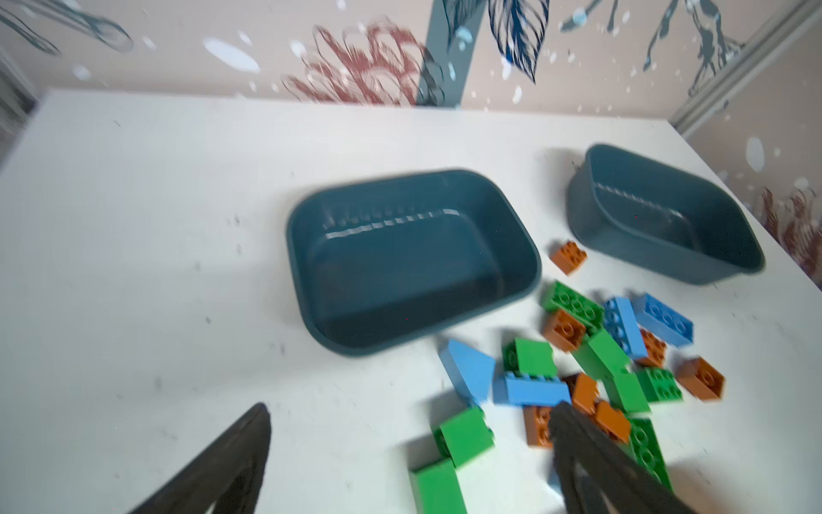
Would pushing the green brick at pixel (x=529, y=356) toward the gripper mean moving it rightward in the camera's view?

no

Suppose you stand behind the camera facing the same way. Which shoulder, left or right, is the blue brick at pixel (x=620, y=325) farther from?

left

